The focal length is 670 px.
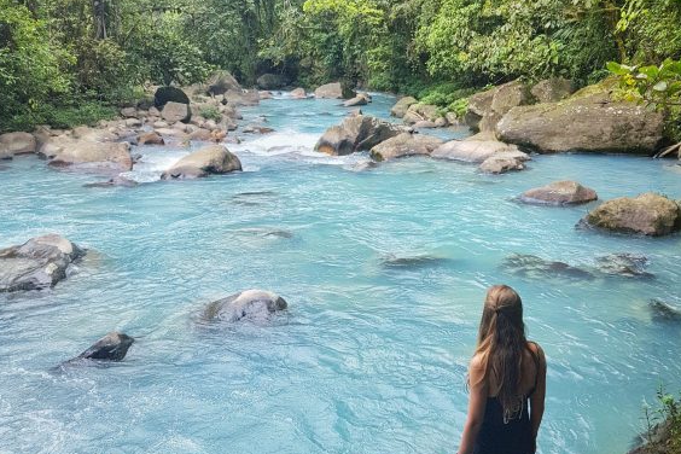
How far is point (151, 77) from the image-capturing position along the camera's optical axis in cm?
2554

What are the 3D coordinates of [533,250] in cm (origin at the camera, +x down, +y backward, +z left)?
(33, -944, -270)

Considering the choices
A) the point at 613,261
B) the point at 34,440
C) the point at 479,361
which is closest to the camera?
the point at 479,361

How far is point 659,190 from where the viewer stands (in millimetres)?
12505

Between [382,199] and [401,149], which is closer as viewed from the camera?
[382,199]

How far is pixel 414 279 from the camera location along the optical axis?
8.45m

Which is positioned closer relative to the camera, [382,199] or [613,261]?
[613,261]

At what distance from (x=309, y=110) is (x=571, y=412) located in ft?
77.4

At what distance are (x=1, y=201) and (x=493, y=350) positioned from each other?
11895 mm

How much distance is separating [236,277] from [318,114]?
18.6 metres

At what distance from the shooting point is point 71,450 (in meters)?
4.95

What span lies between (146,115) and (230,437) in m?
19.2

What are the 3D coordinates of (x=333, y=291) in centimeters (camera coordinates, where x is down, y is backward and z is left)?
(78, -811, 8)

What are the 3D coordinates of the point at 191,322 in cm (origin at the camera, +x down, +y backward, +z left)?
(103, -719, 160)

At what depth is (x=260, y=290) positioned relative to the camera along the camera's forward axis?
7574 millimetres

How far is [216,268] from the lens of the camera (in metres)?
8.96

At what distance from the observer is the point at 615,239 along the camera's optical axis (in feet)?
32.1

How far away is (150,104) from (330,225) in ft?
49.5

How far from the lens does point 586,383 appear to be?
5.92 m

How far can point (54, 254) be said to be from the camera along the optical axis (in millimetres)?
8787

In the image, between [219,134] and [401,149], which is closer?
[401,149]

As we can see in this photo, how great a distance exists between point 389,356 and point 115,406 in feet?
8.31

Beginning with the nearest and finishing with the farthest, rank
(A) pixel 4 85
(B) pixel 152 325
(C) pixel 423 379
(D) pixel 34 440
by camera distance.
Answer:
1. (D) pixel 34 440
2. (C) pixel 423 379
3. (B) pixel 152 325
4. (A) pixel 4 85
